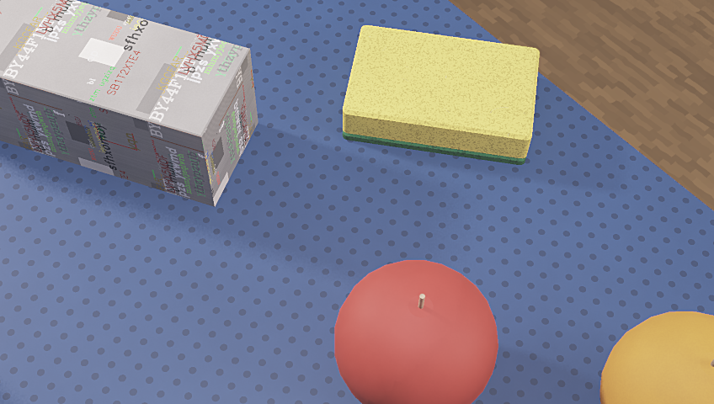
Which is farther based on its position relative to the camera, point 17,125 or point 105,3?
point 105,3

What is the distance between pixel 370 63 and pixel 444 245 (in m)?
0.125

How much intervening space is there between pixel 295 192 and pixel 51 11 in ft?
0.581

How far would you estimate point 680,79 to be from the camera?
1.754m

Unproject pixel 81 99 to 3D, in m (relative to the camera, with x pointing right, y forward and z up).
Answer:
(-0.151, 0.539, 0.056)

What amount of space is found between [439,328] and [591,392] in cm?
11.5

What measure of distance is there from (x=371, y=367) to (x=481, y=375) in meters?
0.053

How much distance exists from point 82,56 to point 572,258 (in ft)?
0.993

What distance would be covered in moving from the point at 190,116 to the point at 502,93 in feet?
0.628

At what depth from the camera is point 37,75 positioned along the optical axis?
548 millimetres

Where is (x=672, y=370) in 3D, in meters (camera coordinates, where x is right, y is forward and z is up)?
(0.144, 0.451, -0.077)

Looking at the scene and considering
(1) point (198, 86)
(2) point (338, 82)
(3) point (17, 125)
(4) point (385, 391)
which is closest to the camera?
(4) point (385, 391)

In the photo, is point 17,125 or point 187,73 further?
point 17,125

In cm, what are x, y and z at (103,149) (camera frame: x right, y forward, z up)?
(-14.7, 57.3, 3.1)

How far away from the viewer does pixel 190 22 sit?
666mm

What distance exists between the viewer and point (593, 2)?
1.855 meters

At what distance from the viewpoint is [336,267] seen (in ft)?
1.848

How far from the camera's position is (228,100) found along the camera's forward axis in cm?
55.2

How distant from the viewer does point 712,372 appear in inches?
17.62

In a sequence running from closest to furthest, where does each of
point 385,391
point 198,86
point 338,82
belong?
point 385,391
point 198,86
point 338,82

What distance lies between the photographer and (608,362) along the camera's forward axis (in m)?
0.484

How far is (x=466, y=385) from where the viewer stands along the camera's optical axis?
18.37 inches

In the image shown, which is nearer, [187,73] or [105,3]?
[187,73]
